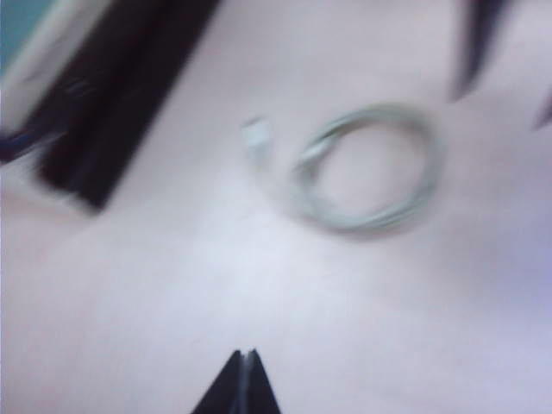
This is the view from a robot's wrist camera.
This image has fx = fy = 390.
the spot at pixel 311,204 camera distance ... 0.234 metres.
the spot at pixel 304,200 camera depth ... 0.236 metres.
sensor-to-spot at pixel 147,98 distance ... 0.261 metres.
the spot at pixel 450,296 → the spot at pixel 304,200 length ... 0.096 metres.
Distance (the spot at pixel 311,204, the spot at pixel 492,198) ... 0.103 metres.
